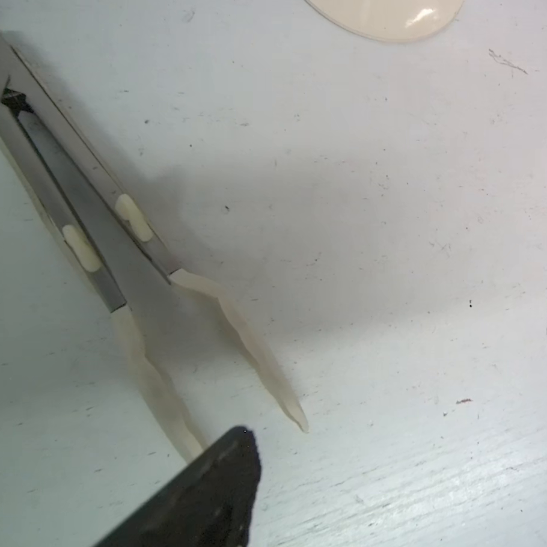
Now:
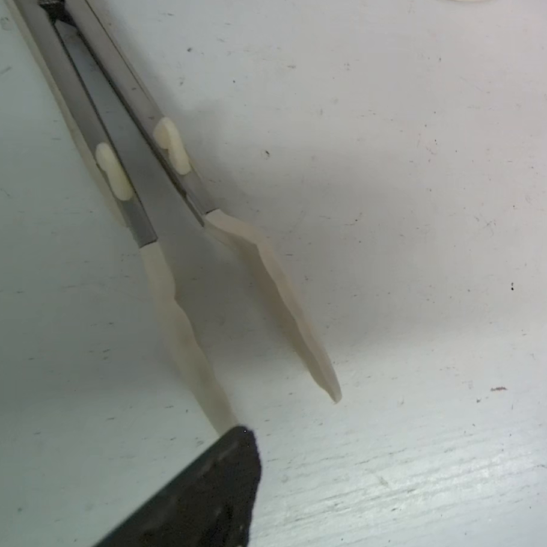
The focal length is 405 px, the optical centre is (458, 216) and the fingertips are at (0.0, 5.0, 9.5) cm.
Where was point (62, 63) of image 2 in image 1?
[26, 152]
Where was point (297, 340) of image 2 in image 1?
[266, 381]
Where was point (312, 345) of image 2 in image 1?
[276, 384]
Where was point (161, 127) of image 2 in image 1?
[121, 203]
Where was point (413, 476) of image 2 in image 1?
[387, 491]
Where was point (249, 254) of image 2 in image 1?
[212, 306]
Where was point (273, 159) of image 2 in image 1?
[233, 213]
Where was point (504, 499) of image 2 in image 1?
[476, 503]
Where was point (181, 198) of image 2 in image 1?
[146, 260]
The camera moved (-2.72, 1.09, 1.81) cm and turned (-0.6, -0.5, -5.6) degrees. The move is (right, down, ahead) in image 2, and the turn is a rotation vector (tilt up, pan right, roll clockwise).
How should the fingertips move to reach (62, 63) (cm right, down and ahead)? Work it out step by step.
Match in image 1: (26, 152)
Lens distortion: small, but non-square pixels can throw off triangulation
Depth by eye ≈ 16.1 cm
Right of the camera ≈ -15.8 cm
Down from the camera ≈ -5.7 cm
From the fingertips = (right, down, depth) − fingertips = (-15.8, -5.7, 16.1) − (0.0, 5.0, 9.5) = (-15.8, -10.7, 6.6) cm
Would closing now pinch that exact spot? no
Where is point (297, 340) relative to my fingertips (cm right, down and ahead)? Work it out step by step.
Match in image 1: (266, 381)
Lens distortion: small
With the camera's turn undone = (266, 381) rotated by (0.6, 0.5, 5.6) degrees = (256, 356)
Shift in x = 256 − 297 = -41 px
Pixels from centre = 256 − 458 = -202 px
Depth = (focal length × move right − pixels from centre × move ahead) ÷ shift = (405 × (-2.72) − (-202) × 1.81) ÷ (-41) = (-1101.6 − (-365.62)) ÷ (-41) = -735.98 ÷ (-41) = 18.0 cm
Right of the camera ≈ -7.1 cm
Down from the camera ≈ 5.2 cm
From the fingertips = (right, down, depth) − fingertips = (-7.1, 5.2, 18.0) − (0.0, 5.0, 9.5) = (-7.1, 0.2, 8.5) cm
Would closing now pinch that exact spot? no
